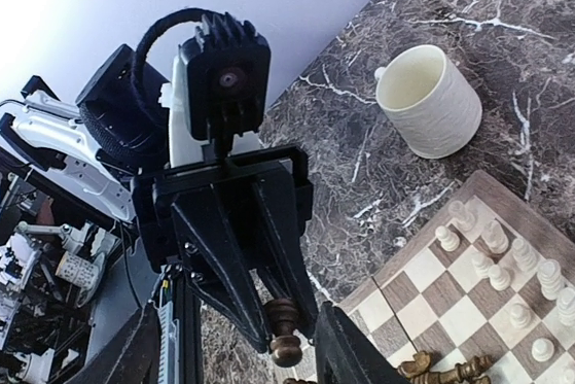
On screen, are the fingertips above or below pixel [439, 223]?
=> Below.
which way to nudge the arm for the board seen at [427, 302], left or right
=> Right.
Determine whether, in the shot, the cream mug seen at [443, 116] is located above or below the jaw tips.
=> Above.
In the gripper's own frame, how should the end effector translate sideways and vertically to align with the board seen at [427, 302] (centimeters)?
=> 15.7 centimetres right, 13.4 centimetres down.
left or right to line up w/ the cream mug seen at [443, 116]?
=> Right.
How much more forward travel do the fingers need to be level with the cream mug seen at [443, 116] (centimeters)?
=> 22.4 centimetres.
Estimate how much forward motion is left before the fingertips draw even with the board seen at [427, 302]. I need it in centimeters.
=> 10.2 centimetres.
